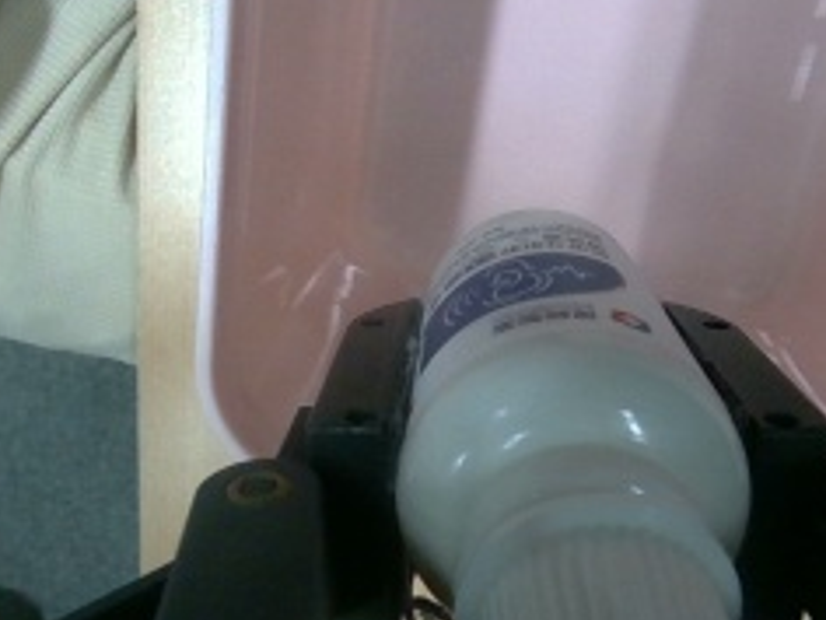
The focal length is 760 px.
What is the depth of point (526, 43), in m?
0.230
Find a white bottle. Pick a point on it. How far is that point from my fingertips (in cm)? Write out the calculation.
Where the fingertips would meet: at (520, 376), depth ~ 11.2 cm
White bottle: at (572, 492), depth ~ 6.2 cm
Ahead = object depth - fingertip depth = 6.2 - 11.2 = -5.0 cm
Right of the fingertips ~ 0.0 cm
Down from the fingertips ~ 0.7 cm
Total distance = sqrt(ahead**2 + right**2 + down**2) = sqrt((-5.0)**2 + 0.0**2 + 0.7**2) = 5.0 cm
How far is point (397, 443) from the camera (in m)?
0.079
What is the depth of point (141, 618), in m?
0.069
